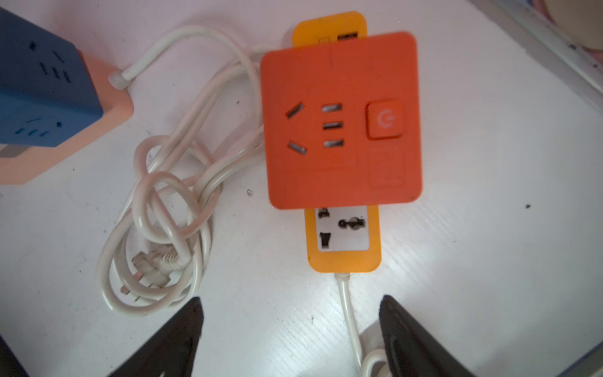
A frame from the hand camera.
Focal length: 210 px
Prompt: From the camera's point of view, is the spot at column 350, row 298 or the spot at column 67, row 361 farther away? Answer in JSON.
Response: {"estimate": "spot at column 67, row 361"}

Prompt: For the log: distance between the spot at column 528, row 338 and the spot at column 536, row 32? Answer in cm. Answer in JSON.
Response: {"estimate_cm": 20.6}

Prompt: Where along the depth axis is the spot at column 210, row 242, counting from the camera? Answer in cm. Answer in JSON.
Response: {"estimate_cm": 18.5}

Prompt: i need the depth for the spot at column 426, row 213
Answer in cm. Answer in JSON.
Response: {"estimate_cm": 16.2}

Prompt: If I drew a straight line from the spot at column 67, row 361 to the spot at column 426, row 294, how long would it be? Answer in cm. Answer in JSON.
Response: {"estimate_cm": 35.1}

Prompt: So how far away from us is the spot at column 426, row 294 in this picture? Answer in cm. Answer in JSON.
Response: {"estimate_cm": 16.4}

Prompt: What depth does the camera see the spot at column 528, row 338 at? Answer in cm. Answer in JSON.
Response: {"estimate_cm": 15.5}

